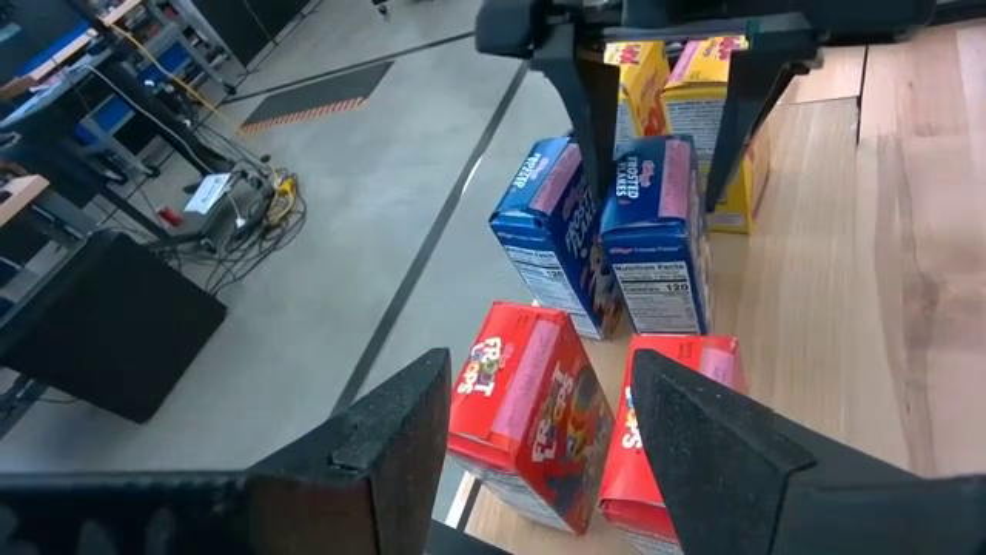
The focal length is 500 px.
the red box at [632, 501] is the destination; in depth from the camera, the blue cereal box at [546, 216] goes closer
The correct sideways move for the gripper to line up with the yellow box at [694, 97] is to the right.
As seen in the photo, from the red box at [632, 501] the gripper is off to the left.
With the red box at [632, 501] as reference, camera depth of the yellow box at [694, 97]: farther.
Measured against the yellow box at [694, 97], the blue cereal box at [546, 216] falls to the left in the image.
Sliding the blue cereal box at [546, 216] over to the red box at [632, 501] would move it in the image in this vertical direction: down.
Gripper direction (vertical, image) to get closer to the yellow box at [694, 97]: up.
